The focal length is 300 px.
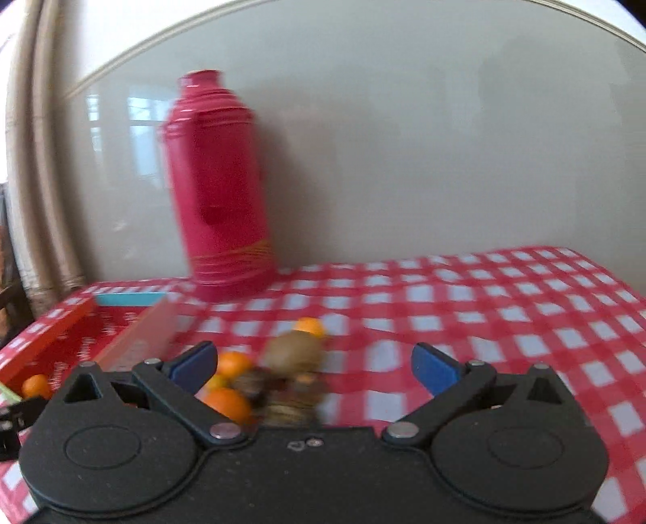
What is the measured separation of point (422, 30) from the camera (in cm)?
38.8

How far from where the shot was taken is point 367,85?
0.451 meters

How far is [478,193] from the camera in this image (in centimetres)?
48.4

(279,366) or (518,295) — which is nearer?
(279,366)

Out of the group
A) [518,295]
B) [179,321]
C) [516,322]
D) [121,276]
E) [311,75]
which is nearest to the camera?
[516,322]

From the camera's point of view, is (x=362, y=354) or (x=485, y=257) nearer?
(x=362, y=354)

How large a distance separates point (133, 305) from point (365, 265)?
15.42 inches

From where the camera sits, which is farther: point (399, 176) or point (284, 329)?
point (399, 176)

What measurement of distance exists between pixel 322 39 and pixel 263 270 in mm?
438

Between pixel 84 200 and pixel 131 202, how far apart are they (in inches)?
7.77

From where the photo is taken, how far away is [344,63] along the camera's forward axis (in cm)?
44.0

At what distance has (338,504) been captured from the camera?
1.49 inches

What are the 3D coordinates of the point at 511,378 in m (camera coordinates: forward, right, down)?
(0.075, 0.061, 0.033)

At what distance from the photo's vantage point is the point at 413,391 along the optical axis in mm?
237

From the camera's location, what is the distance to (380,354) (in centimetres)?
29.1

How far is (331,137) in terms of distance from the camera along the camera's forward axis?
49.6 cm

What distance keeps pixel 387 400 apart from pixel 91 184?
32.51 inches

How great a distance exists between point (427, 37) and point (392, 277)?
45.1 centimetres

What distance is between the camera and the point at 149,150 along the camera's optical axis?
552 mm

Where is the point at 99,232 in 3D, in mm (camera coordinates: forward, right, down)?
(653, -583, -111)

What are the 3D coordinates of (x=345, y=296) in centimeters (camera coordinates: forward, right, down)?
(42.9, 4.2, 3.2)

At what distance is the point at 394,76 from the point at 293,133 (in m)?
0.213

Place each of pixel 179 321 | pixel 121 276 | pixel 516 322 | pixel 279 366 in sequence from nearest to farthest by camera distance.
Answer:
1. pixel 279 366
2. pixel 516 322
3. pixel 179 321
4. pixel 121 276
